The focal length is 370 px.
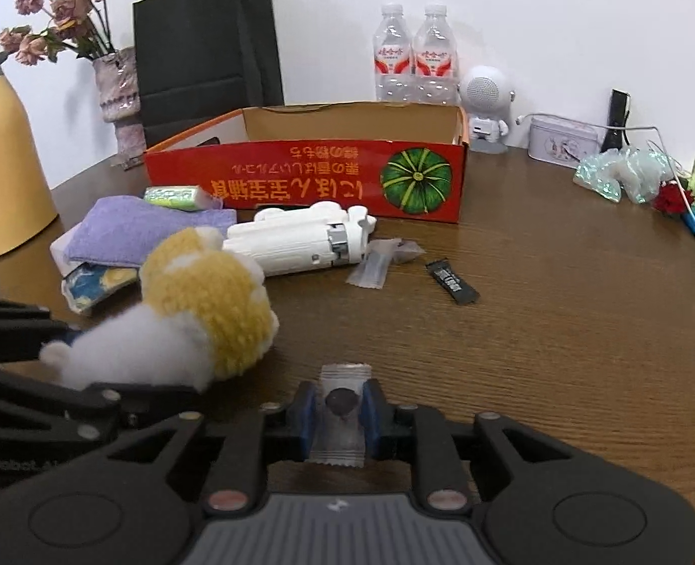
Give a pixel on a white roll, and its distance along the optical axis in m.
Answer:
(303,241), 0.246 m

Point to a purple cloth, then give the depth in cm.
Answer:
(137, 234), 26.1 cm

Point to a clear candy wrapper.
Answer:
[341,413]

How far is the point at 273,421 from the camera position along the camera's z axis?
0.308 ft

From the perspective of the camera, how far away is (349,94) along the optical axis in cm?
58.8

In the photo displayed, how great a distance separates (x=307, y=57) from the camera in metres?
0.566

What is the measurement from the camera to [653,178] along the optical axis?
1.114 feet

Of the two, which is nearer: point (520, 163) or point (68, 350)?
point (68, 350)

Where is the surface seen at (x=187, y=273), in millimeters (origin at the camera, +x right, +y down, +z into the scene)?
(-67, -4, 149)

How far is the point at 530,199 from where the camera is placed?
35.7 cm

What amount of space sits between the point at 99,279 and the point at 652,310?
0.407 m

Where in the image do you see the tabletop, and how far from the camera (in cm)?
(564,302), 21.8 cm

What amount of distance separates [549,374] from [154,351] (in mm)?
188

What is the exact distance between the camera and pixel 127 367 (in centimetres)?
12.8

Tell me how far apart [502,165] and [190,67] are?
0.511 meters

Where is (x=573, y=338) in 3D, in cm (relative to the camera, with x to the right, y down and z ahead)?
(13.3, 3.1, 19.1)

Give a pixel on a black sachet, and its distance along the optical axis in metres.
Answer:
(454, 282), 0.232 metres

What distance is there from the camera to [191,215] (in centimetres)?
30.4

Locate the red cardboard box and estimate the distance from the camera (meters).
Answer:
(308, 181), 0.317 meters

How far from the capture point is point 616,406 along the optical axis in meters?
0.148

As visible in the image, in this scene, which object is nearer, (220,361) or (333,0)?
(220,361)

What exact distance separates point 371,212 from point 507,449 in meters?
0.269

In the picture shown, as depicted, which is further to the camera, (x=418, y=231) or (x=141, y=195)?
(x=141, y=195)
